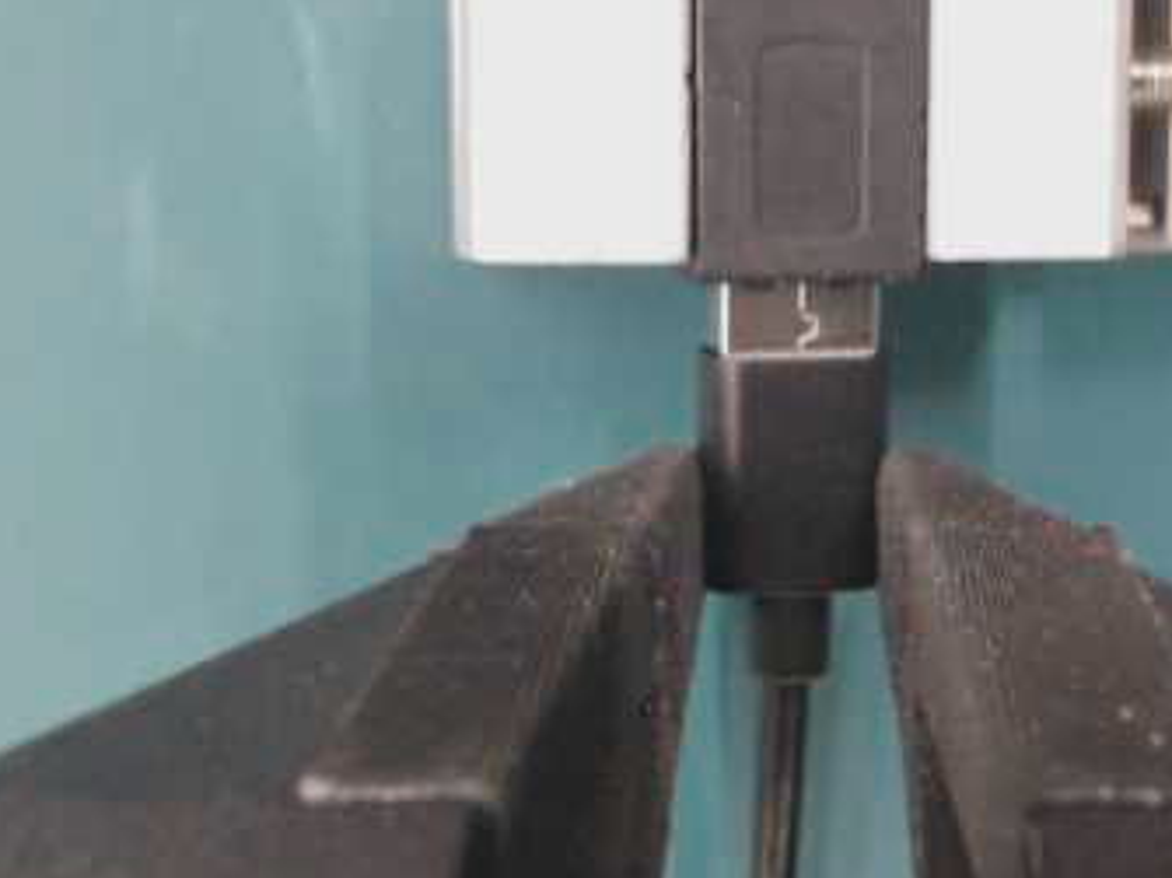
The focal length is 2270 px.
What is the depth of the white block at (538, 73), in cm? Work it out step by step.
Actual size ≈ 1.7 cm
Edge pixels: (453, 73), (687, 73)
Apparent size = 687 − 453 = 234 px
Distance from the camera = focal length × actual size ÷ apparent size = 2270 × 1.7 ÷ 234 = 16.5 cm
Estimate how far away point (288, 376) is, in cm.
17.2
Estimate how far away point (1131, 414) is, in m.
0.185
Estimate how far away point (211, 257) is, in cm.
16.9
